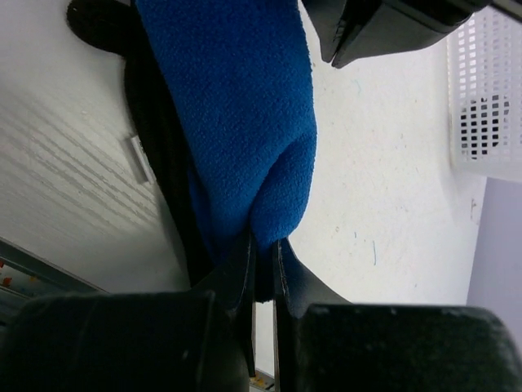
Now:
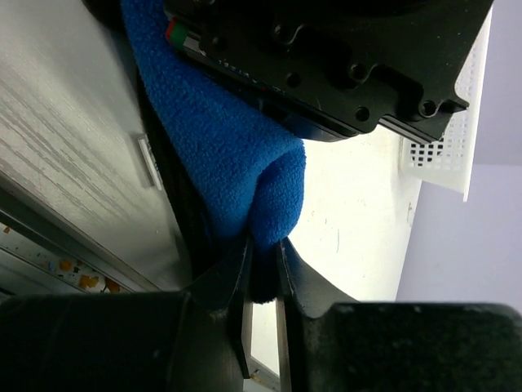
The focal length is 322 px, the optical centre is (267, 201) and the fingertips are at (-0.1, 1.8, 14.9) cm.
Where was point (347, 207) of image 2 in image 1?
[382, 216]
